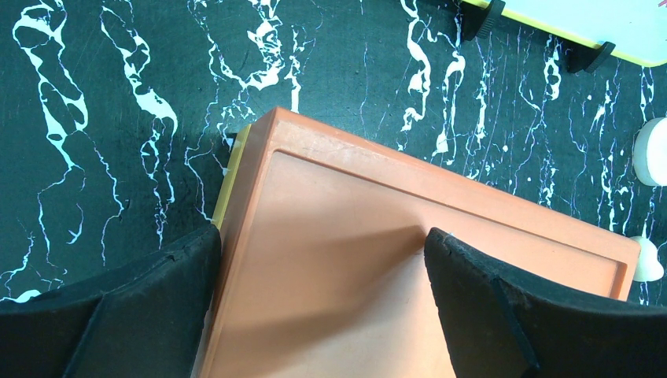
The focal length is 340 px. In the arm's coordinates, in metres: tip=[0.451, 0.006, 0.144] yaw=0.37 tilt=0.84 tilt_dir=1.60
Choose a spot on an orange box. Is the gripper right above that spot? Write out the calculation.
Orange box: at (332, 205)
Going straight down, the gripper lands at: (322, 232)
Offset right in the picture ≈ -0.001 m
Offset up in the picture ≈ 0.014 m
Picture right, in the arm's axes = (cos(yaw), sin(yaw)) = (cos(0.37), sin(0.37)) = (0.932, 0.362)
Picture up, in the arm's axes = (-sin(yaw), cos(yaw)) = (-0.362, 0.932)
Move = offset right · picture right + offset up · picture up = -0.001 · (0.932, 0.362) + 0.014 · (-0.362, 0.932) = (-0.006, 0.013) m
New position = tip + move = (0.451, 0.006) + (-0.006, 0.013) = (0.445, 0.019) m
Distance to move = √((-0.006)² + 0.013²) = 0.014 m
Lined up (within 0.02 m)? 0.014 < 0.02, so yes
